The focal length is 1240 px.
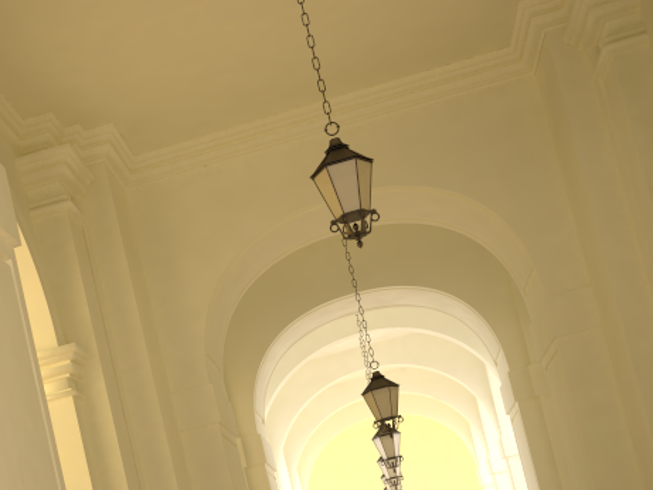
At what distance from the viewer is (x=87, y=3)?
10578 mm

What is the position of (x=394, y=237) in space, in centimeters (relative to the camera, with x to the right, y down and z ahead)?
(95, -8, 1826)

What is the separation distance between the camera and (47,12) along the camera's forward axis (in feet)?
34.5

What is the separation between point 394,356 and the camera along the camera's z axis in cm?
2698

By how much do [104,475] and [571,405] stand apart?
495 cm

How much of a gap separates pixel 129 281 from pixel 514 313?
22.9ft

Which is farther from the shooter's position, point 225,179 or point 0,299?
point 225,179

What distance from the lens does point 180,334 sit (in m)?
13.5

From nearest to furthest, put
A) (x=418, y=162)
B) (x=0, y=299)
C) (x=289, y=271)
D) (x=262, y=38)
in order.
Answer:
(x=0, y=299) < (x=262, y=38) < (x=418, y=162) < (x=289, y=271)

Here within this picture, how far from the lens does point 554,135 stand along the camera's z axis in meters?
13.6

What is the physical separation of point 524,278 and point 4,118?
589cm

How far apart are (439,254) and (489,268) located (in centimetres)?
71

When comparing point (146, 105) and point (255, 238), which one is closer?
point (146, 105)

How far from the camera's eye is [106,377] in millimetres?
11762

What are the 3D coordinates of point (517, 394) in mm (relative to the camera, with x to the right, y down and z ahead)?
(2640, 2064, 17527)

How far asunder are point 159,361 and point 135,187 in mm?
2055

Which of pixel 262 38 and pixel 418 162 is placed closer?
pixel 262 38

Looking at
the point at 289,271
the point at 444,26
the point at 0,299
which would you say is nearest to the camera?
the point at 0,299

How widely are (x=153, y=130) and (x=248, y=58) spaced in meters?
1.52

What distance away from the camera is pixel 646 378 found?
39.5ft

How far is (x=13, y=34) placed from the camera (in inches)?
421

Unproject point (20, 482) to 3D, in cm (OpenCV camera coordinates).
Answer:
(-133, 101, 526)

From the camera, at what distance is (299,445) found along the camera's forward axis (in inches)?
1198
